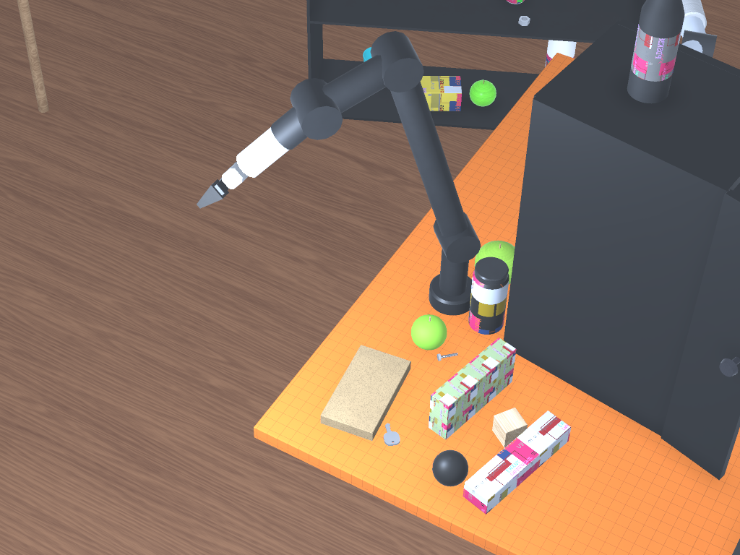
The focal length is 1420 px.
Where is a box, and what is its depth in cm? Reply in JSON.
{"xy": [516, 462], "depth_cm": 222.3}
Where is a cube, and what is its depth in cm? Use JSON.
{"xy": [508, 426], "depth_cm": 227.0}
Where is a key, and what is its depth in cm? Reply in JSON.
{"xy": [391, 436], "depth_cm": 229.7}
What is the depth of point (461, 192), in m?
2.711
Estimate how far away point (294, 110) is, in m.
2.075
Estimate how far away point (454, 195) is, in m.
2.306
